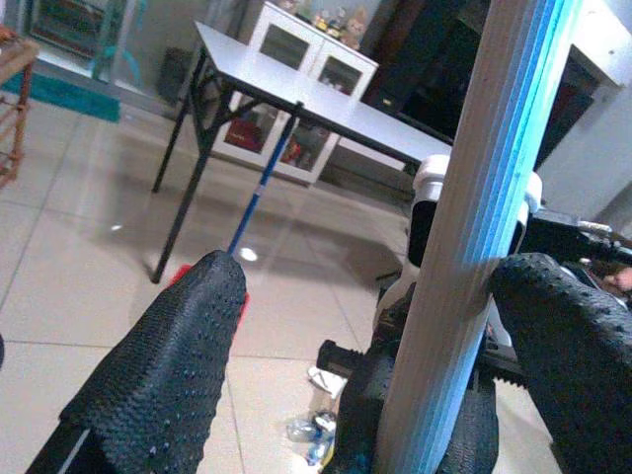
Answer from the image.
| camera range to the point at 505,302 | 9 cm |
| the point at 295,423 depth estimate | 111 cm |
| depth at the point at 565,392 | 7 cm |
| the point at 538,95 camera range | 8 cm |
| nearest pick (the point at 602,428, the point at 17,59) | The point at 602,428 |
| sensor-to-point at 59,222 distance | 120 cm |
